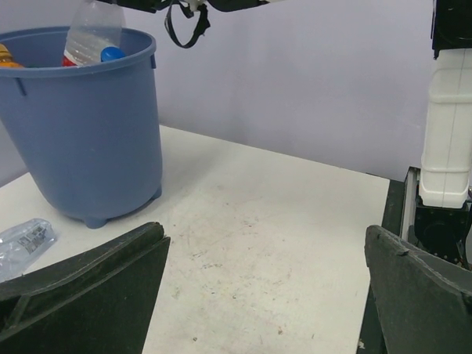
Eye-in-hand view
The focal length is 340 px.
Which way is the blue cap seen at (112, 52) from the fingertips, left or right, and how far?
[A] 21 cm to the right [B] 21 cm to the left

B

What forward distance along the gripper's pointing direction separates the fingertips from the blue cap seen at (112, 52)?
[A] 19 cm [B] 6 cm [C] 11 cm [D] 34 cm

D

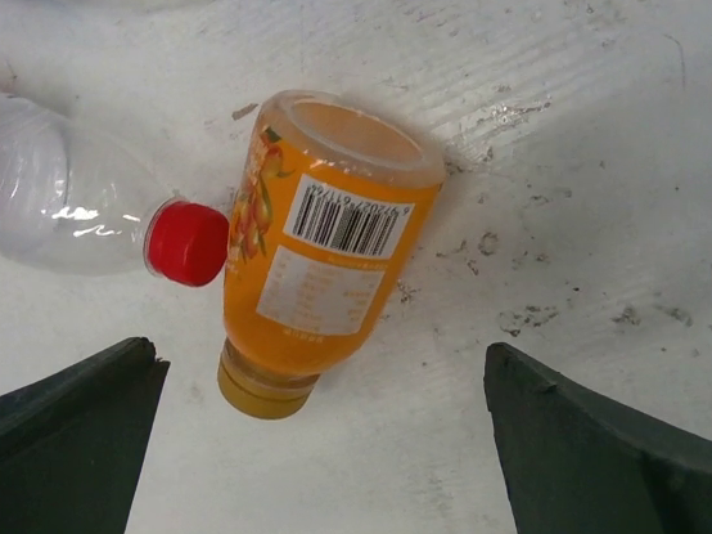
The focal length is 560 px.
What forward distance along the gripper's pointing direction separates the fingertips from the orange bottle seen at (342, 182)?
[A] 4 cm [B] 2 cm

A

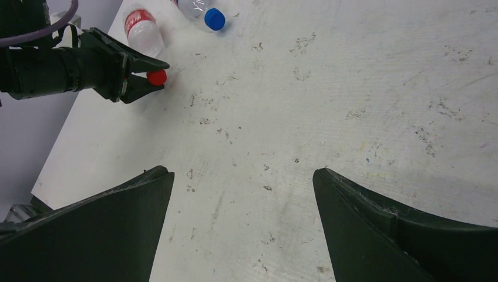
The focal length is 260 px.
What forward distance along the gripper's pointing direction separates the fingertips from the bottle seen at (144, 36)?
[A] 37 cm [B] 24 cm

A

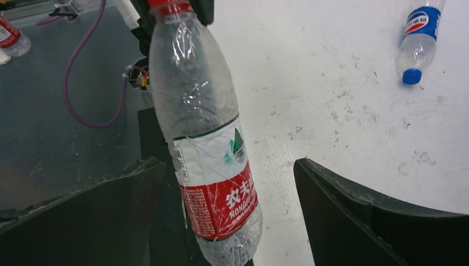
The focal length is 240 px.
What forward distance along the gripper's pointing direction separates the fingertips from the bottle seen at (192, 88)?
[A] 3 cm [B] 2 cm

A

